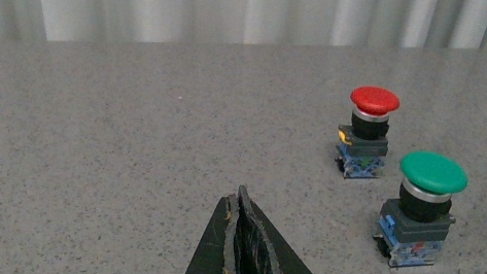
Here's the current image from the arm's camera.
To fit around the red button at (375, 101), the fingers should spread 37 millimetres.
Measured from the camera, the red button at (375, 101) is 332 millimetres away.
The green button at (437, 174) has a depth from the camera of 252 millimetres.
